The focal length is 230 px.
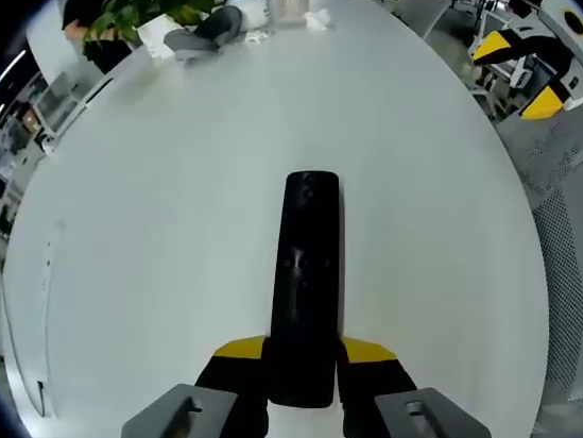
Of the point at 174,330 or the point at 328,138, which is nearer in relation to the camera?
the point at 174,330

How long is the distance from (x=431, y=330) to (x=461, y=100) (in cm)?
29.3

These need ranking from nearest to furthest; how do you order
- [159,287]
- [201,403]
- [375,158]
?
[201,403], [159,287], [375,158]

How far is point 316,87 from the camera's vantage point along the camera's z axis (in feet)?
0.740

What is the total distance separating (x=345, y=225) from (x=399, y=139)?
0.104 meters

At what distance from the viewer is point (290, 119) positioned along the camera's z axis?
0.202 m

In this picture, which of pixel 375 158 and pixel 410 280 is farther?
pixel 375 158

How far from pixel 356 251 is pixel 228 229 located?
89 mm

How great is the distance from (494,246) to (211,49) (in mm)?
496

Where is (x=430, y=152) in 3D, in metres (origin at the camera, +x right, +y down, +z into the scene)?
(0.126, -0.062, 0.171)

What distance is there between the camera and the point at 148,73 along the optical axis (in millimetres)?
356

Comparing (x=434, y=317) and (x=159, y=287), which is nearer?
(x=434, y=317)

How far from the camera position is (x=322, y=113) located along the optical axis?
0.203 m

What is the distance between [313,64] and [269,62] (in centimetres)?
6.7

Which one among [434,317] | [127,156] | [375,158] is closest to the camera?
[434,317]

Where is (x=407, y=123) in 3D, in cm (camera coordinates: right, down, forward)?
(11.3, -9.7, 18.9)

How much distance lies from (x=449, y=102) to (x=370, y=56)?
0.141 metres

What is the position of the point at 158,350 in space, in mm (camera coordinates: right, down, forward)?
(-99, 92, 122)

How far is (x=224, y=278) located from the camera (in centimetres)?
14.2

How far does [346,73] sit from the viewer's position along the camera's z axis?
0.239 meters

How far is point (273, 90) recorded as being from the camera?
0.230 metres

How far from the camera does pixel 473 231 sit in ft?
0.442

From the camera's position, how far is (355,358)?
0.258 feet
